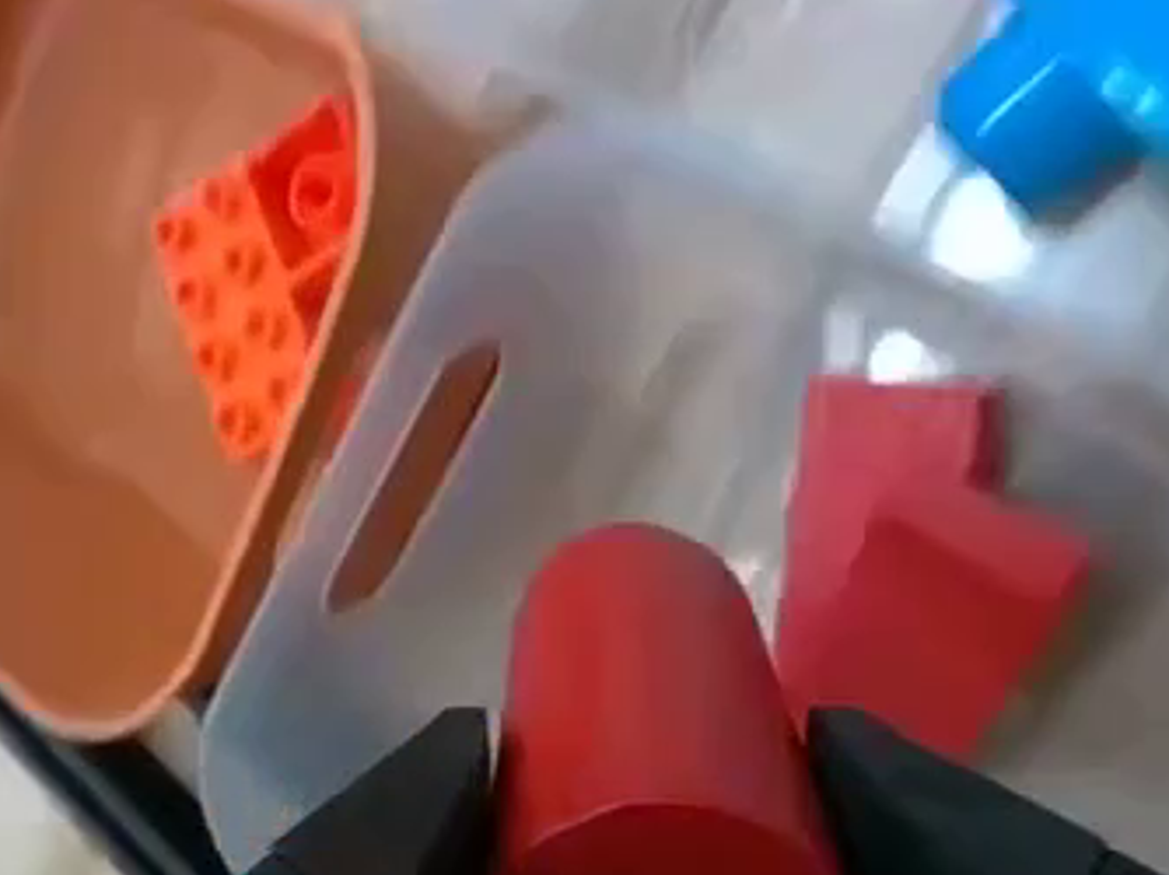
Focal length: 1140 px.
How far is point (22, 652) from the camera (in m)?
0.245
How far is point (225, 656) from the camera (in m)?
0.213
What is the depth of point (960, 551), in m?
0.190
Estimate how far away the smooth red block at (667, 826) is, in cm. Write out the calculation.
Real size ~ 2.4 cm
Edge pixels: (502, 826), (820, 826)
Size in the image = 820 - 502 = 318 px
Depth = focal length * real size / size in the image = 1140 * 2.4 / 318 = 8.6 cm
